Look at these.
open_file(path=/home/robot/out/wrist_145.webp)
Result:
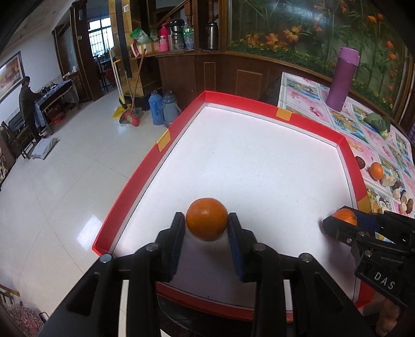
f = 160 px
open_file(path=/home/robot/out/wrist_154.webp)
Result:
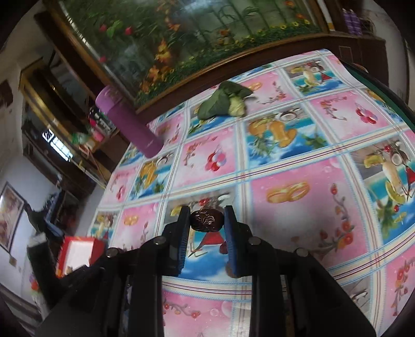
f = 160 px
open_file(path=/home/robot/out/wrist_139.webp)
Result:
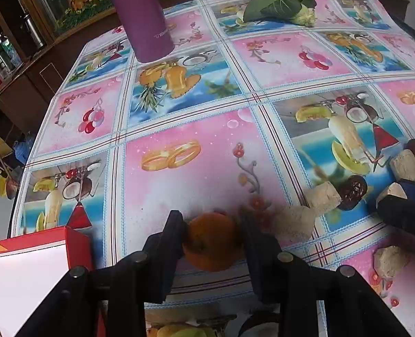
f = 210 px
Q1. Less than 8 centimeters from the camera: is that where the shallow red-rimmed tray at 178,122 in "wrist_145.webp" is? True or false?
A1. False.

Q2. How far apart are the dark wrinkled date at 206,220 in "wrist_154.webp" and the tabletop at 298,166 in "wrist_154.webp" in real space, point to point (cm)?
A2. 14.5

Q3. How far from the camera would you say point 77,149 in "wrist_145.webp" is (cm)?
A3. 147.6

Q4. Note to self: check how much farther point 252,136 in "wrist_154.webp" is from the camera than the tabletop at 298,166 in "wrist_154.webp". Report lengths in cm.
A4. 8.3

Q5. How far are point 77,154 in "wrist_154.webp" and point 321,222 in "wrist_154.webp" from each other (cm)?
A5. 257.6

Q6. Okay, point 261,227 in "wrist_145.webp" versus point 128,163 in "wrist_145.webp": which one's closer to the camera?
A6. point 261,227 in "wrist_145.webp"

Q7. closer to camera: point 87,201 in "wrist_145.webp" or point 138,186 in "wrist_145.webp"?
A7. point 138,186 in "wrist_145.webp"

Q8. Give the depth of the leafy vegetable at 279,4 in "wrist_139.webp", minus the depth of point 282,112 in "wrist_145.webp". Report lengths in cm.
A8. 3.8

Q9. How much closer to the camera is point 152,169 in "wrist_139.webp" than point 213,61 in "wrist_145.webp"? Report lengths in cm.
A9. 96.0

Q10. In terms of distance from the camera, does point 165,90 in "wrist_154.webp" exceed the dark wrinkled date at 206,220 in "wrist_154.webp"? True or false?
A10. True.

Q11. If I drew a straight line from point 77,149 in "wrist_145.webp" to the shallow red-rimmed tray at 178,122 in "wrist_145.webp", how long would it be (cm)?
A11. 203.2

